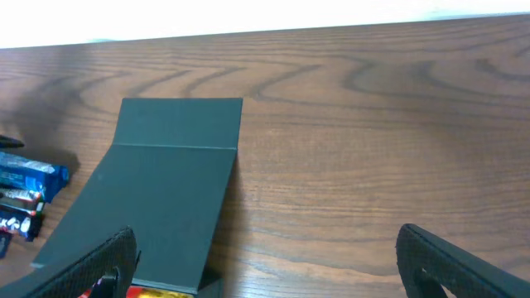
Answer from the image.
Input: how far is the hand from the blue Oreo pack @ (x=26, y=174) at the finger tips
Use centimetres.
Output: 43.5 centimetres
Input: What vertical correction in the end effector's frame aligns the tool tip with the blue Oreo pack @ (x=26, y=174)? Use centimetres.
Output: 11.9 centimetres down
